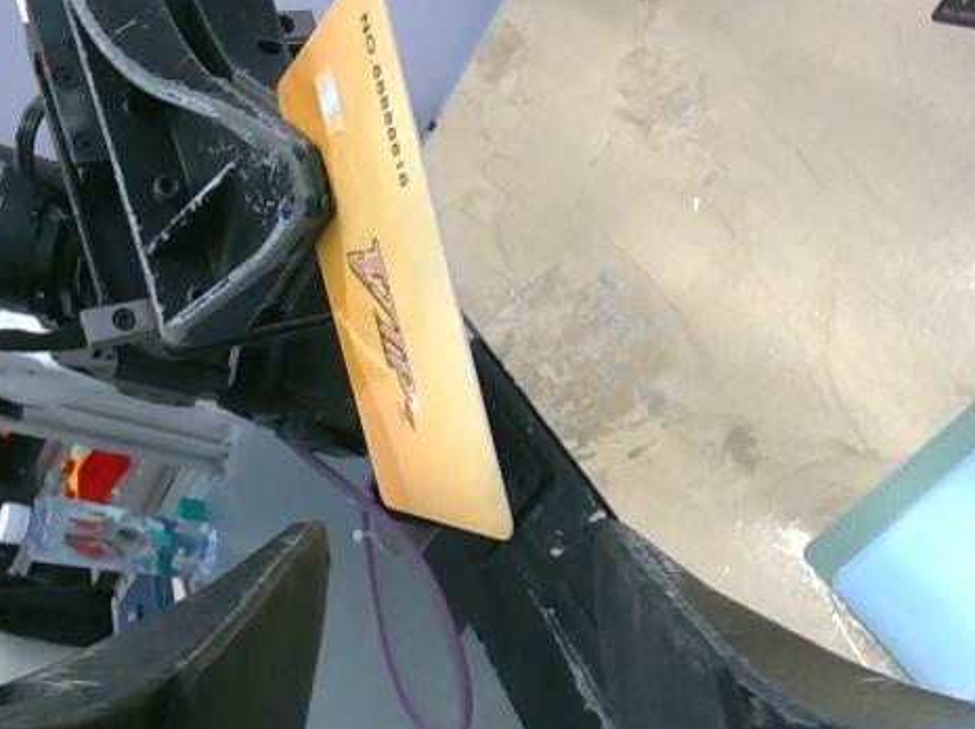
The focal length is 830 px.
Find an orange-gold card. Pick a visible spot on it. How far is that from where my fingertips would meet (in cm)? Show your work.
Where the fingertips would meet: pixel (455, 541), depth ≈ 14.9 cm
Orange-gold card: pixel (342, 93), depth ≈ 13.1 cm
Forward = object depth − fingertip depth = 13.1 − 14.9 = -1.8 cm
Right of the fingertips ≈ -1.8 cm
Down from the fingertips ≈ -7.4 cm
Distance = √(forward² + right² + down²) = √((-1.8)² + (-1.8)² + (-7.4)²) = 7.8 cm
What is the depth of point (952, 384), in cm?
30.5
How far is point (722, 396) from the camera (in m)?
0.383
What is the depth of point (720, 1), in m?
0.438
